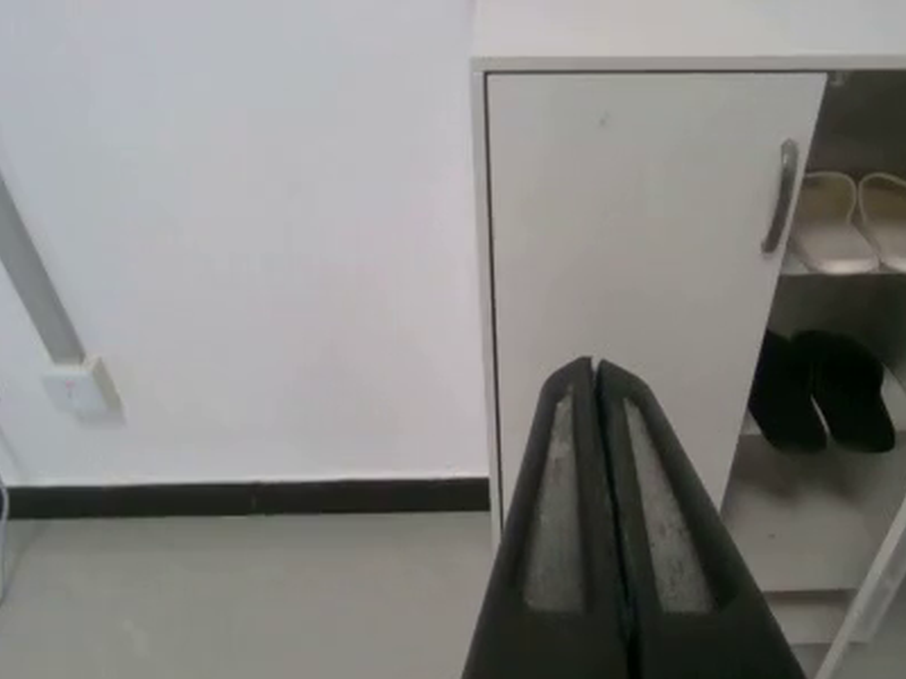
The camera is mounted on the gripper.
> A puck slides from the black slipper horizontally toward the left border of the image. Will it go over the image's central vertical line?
yes
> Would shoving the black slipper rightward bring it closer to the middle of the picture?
no
